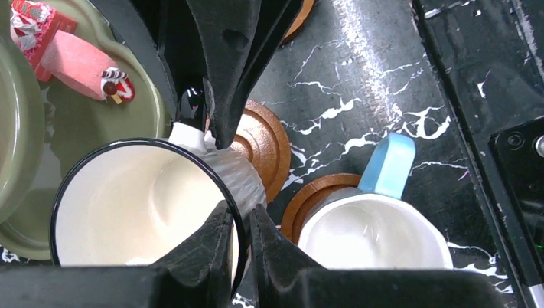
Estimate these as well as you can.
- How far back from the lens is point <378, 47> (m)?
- 0.298 meters
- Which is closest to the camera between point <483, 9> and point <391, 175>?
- point <391, 175>
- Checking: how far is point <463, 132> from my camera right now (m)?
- 0.291 meters
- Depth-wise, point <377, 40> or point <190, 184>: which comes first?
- point <190, 184>
